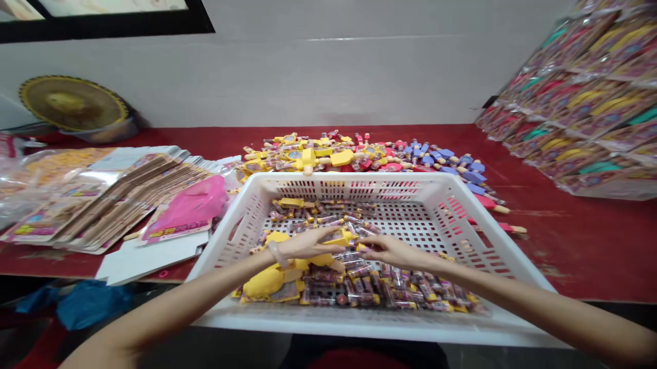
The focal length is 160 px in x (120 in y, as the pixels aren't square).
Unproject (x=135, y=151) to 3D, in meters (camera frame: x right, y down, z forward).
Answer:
(-0.826, -0.194, 0.711)

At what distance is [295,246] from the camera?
29.6 cm

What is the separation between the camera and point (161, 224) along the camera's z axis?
553 millimetres

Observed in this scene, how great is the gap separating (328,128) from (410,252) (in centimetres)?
103.2

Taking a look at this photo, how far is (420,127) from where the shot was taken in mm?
1037

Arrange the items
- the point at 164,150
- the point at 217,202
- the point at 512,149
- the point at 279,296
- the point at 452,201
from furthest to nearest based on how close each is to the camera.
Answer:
the point at 512,149
the point at 164,150
the point at 217,202
the point at 452,201
the point at 279,296

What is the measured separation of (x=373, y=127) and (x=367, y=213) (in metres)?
0.813

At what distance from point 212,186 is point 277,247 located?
0.445 meters

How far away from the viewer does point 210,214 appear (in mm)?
567

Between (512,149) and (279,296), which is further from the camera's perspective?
(512,149)

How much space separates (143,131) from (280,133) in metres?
1.076

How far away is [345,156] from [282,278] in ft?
1.547

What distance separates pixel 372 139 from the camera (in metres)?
0.978

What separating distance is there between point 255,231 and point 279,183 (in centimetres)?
20.6

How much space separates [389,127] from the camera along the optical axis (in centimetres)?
103.9

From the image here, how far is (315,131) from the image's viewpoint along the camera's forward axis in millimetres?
1049

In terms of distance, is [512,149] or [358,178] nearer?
[358,178]

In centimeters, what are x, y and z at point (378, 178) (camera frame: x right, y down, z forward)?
(16.7, -2.5, 49.3)

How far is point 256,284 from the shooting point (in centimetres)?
33.9

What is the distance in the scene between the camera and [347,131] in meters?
1.035

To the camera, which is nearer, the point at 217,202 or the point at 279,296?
the point at 279,296

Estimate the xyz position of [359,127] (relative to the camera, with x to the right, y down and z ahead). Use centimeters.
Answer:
(23.6, -50.1, 106.8)

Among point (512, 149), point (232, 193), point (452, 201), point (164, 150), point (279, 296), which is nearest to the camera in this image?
point (279, 296)
